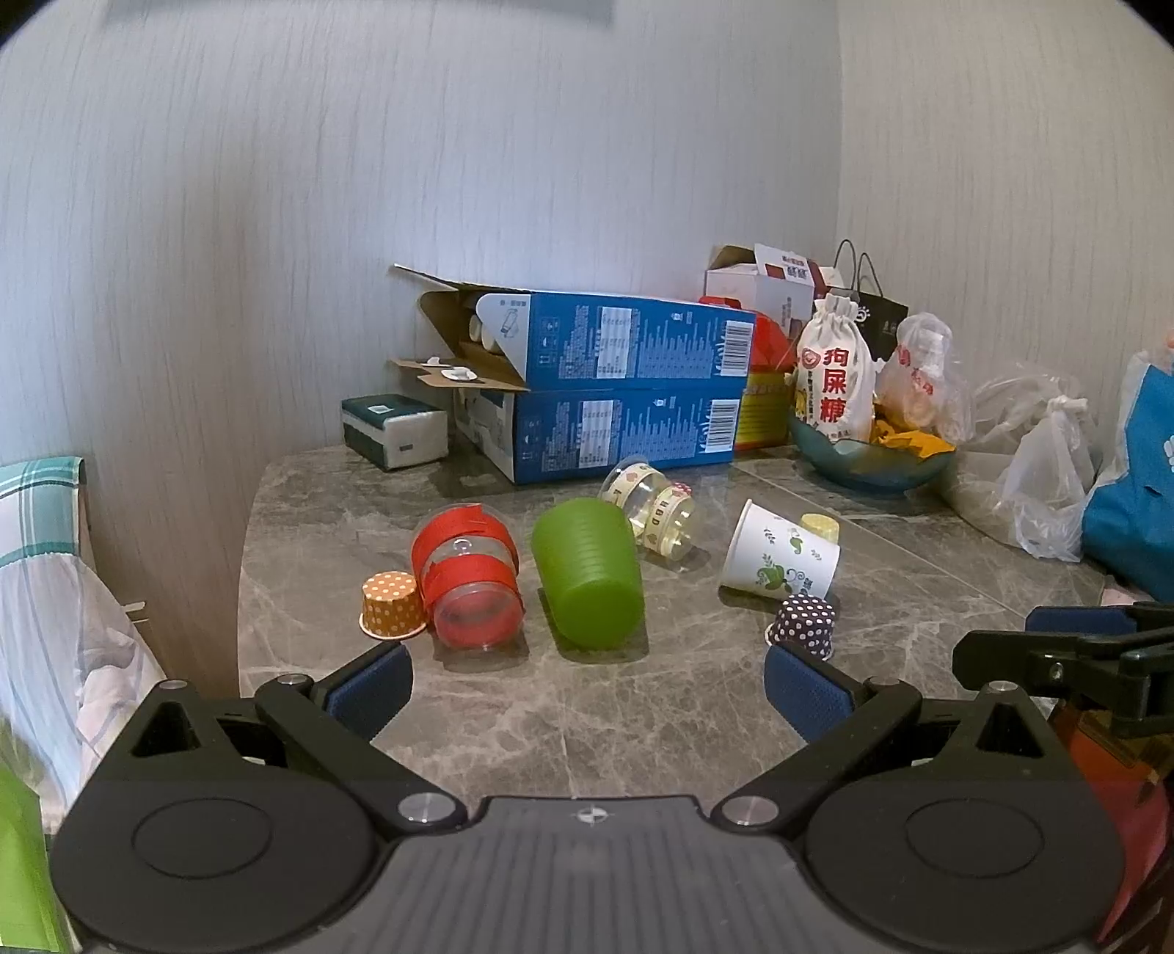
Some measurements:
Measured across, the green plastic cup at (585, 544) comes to 0.06 m.
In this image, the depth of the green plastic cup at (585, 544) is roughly 0.34 m.
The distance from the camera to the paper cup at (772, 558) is 0.37 m.
